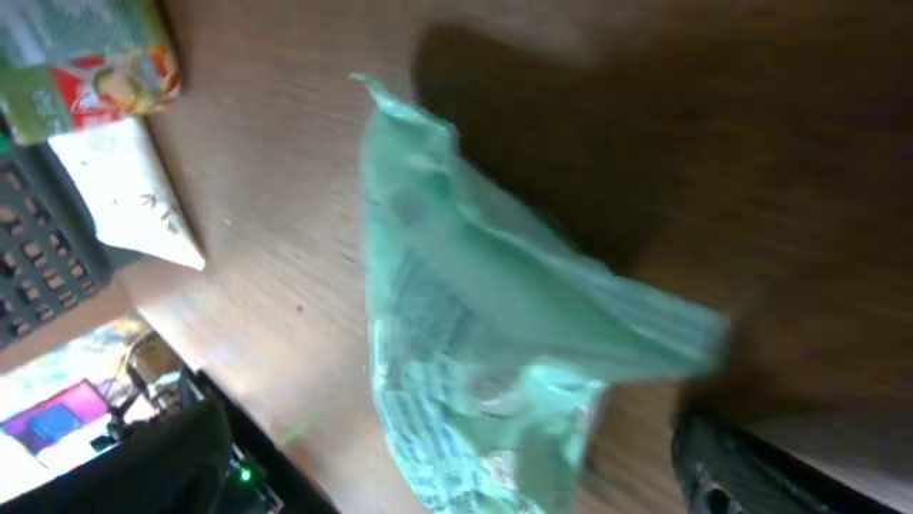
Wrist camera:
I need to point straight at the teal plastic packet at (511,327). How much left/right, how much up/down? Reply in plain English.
0.010 m to the right and 0.027 m up in the end effector's frame.
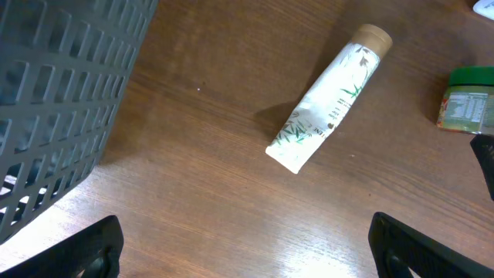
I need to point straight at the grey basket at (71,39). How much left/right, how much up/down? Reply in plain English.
0.126 m to the left and 0.058 m up in the end effector's frame.
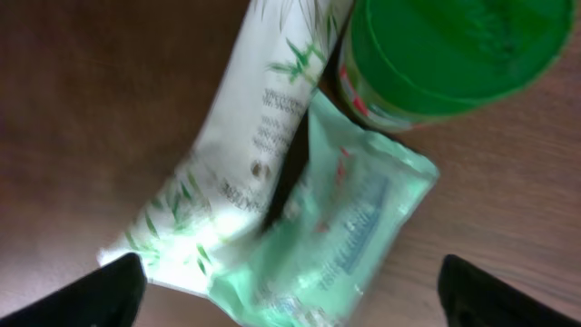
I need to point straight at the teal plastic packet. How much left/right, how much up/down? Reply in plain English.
0.004 m to the right and 0.032 m down in the end effector's frame.
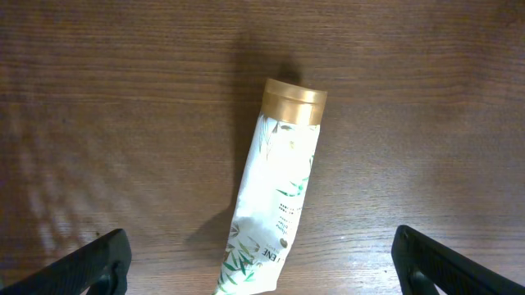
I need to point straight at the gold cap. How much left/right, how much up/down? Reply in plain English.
0.022 m to the right and 0.019 m up in the end effector's frame.
